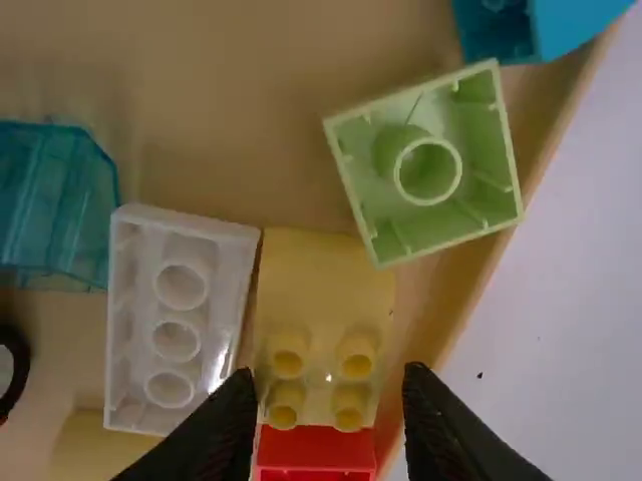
For a vector drawn from the yellow block at (x=321, y=272) to the white block at (x=176, y=321) in image coordinates, does its horizontal component point left or right? Left.
Which half of the picture would contain the white block at (x=176, y=321), right or left, after a flip that keeps the left and right edges where they are? Left.
